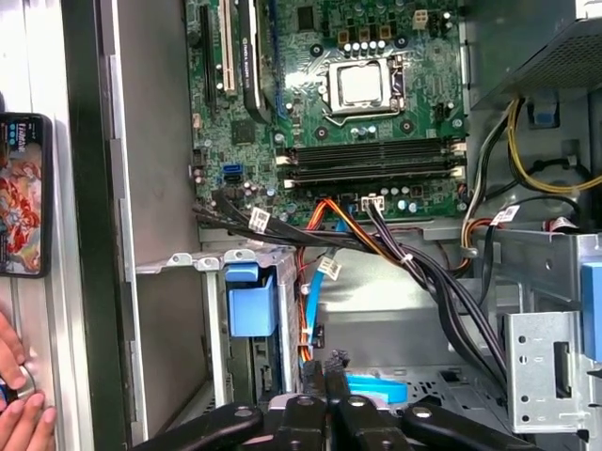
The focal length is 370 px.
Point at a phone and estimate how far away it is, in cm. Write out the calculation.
Location: (25, 132)
Opposite edges: (26, 114), (26, 276)
Apparent size = 276 - 114 = 162 px
Real size: about 16.4 cm
Distance = focal length * real size / apparent size = 370 * 16.4 / 162 = 37.5 cm
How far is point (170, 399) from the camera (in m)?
0.269
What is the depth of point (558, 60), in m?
0.229
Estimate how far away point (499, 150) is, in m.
0.323
